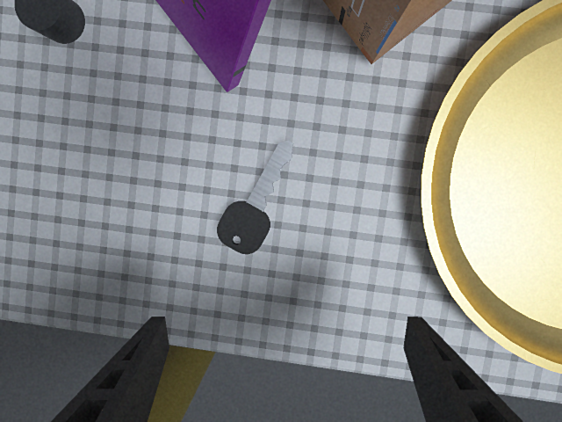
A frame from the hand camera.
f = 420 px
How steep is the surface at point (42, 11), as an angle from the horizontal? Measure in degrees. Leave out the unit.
0
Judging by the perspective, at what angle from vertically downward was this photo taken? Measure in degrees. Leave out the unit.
6
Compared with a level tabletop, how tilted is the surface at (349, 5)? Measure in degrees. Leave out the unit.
90
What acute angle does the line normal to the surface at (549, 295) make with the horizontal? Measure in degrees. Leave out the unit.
90
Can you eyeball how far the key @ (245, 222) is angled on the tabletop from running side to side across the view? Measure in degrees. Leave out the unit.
61
